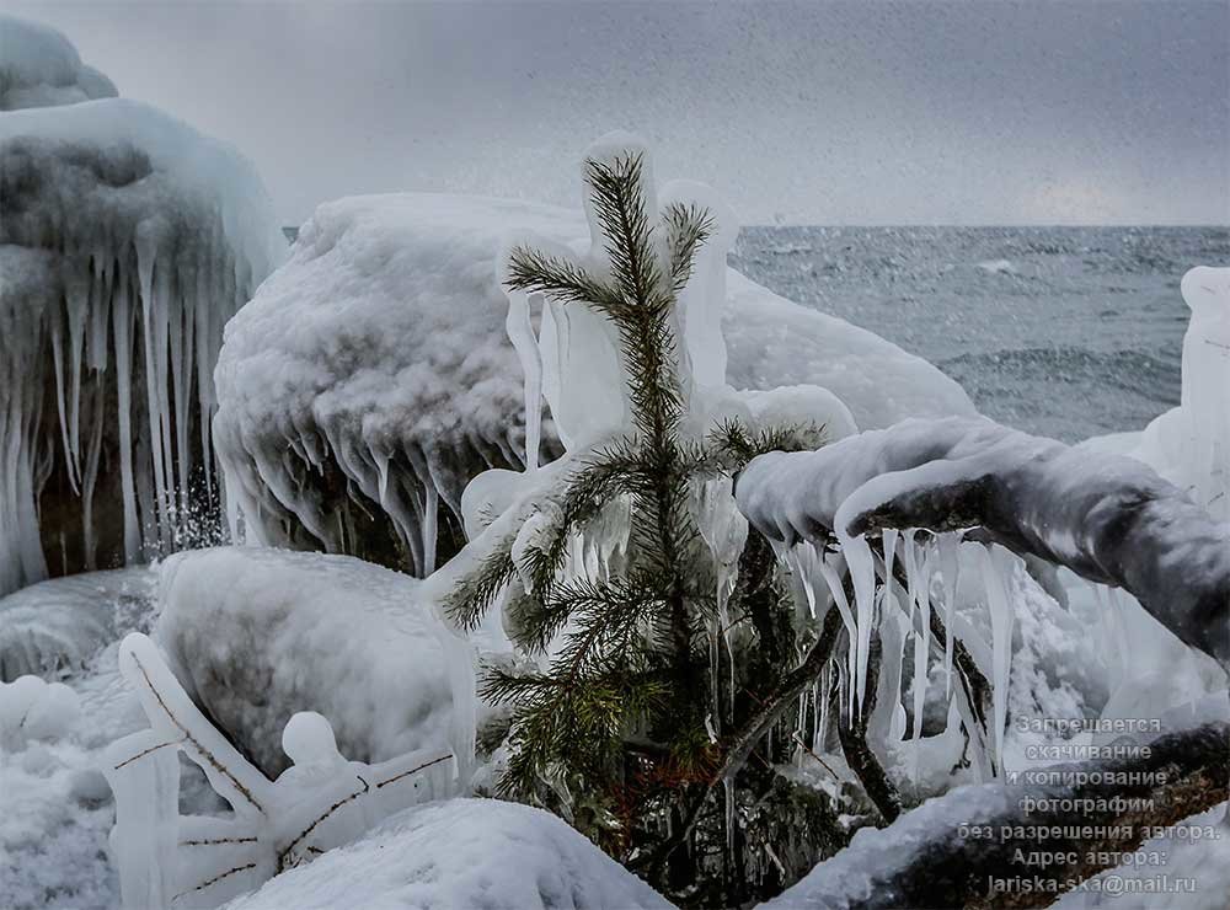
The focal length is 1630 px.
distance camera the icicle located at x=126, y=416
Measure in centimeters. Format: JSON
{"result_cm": 494.1}
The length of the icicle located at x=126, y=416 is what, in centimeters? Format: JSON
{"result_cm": 85.0}
